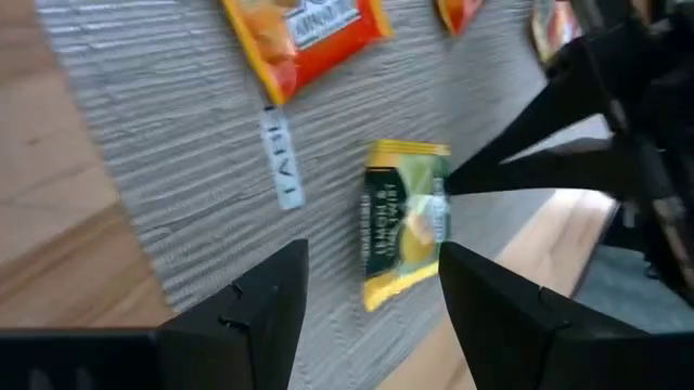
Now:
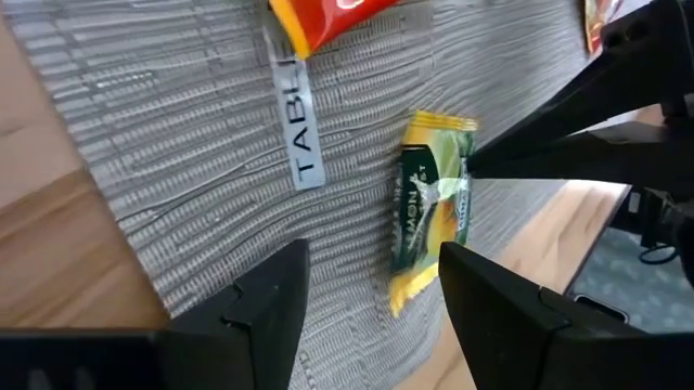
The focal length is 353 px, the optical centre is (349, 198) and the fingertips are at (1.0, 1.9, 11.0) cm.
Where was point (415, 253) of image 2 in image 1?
[389, 258]
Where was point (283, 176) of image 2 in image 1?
[274, 198]
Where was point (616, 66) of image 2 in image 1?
[551, 94]
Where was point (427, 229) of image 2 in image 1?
[400, 238]
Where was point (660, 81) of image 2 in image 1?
[585, 102]
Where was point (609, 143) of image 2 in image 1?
[562, 156]
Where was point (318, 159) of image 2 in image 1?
[298, 183]
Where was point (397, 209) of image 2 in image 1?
[366, 221]
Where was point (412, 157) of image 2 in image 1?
[379, 177]
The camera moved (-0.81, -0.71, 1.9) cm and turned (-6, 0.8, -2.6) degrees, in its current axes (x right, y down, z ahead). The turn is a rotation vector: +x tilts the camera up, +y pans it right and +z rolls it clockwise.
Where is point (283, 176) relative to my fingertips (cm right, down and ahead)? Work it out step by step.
Match in image 1: (274, 198)
Lens distortion: small
Corrected for the turn = (274, 198) rotated by (6, -0.8, 2.6) degrees = (269, 157)
Disparity in y = 157 - 176 = -19 px
Pixels from centre = 157 - 198 = -41 px
Depth = (focal length · move down - pixels from centre · move ahead) / disparity = (353 · (-0.71) - (-41) · 1.9) / (-19) = (-250.63 - (-77.9)) / (-19) = -172.73 / (-19) = 9.1 cm
Right of the camera = (x - centre x) · depth / focal length = (283 - 349) · 9.1 / 353 = -1.7 cm
Down from the camera = (y - centre y) · depth / focal length = (176 - 198) · 9.1 / 353 = -0.6 cm
From the fingertips = (right, down, depth) - fingertips = (-1.7, -0.6, 9.1) - (1.0, 1.9, 11.0) = (-2.7, -2.5, -1.9) cm
Between the fingers? no
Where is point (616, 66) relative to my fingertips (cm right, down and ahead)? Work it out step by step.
Match in image 1: (551, 94)
Lens distortion: small
Corrected for the turn = (551, 94) rotated by (6, -0.8, 2.6) degrees = (557, 63)
Disparity in x = 557 - 616 = -59 px
Pixels from centre = 557 - 349 = 208 px
Depth = (focal length · move right - pixels from centre · move ahead) / disparity = (353 · (-0.81) - 208 · 1.9) / (-59) = (-285.93 - 395.2) / (-59) = -681.13 / (-59) = 11.5 cm
Right of the camera = (x - centre x) · depth / focal length = (616 - 349) · 11.5 / 353 = 8.7 cm
Down from the camera = (y - centre y) · depth / focal length = (66 - 198) · 11.5 / 353 = -4.3 cm
From the fingertips = (right, down, depth) - fingertips = (8.7, -4.3, 11.5) - (1.0, 1.9, 11.0) = (7.7, -6.2, 0.5) cm
Between the fingers? no
